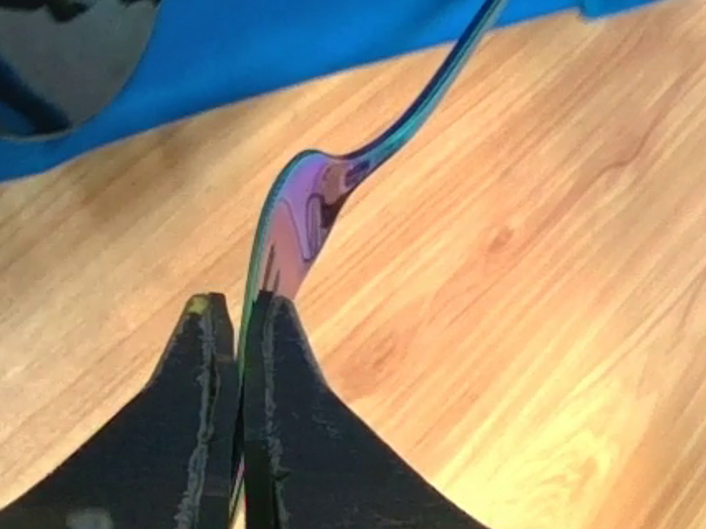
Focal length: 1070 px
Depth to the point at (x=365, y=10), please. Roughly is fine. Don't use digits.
Twenty centimetres
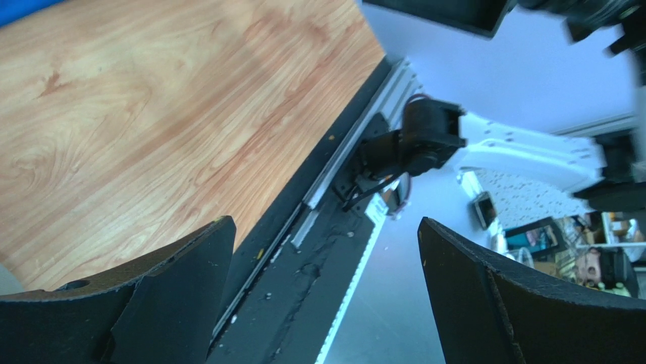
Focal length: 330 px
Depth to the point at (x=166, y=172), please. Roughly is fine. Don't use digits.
Thirty centimetres
